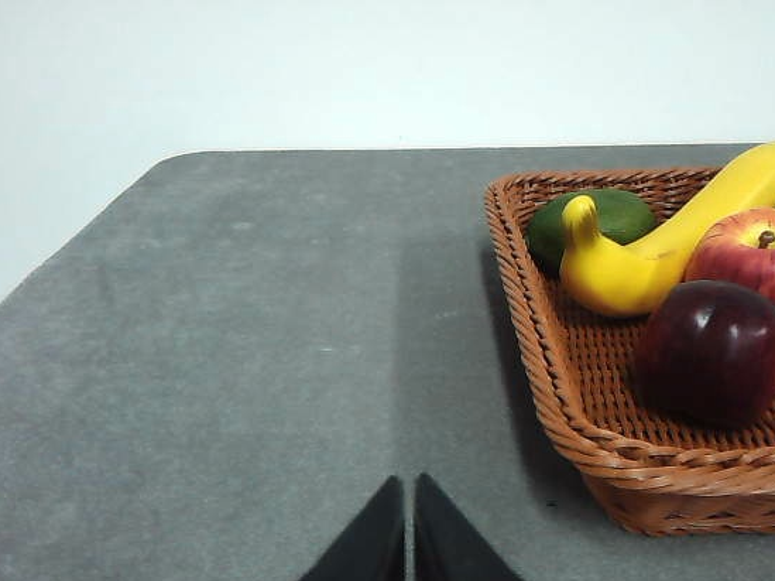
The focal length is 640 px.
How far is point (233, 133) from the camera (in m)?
0.698
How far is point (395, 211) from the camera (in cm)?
55.9
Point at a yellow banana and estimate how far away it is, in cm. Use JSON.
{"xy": [614, 279], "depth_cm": 33.5}
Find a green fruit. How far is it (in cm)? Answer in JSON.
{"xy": [627, 218], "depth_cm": 39.5}
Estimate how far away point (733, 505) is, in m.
0.229
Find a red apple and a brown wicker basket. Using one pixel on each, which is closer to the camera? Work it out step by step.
Red apple: at (715, 345), depth ≈ 26.5 cm
Brown wicker basket: at (664, 474), depth ≈ 20.7 cm
Compare the depths: 20.7 < 26.5
Closer: brown wicker basket
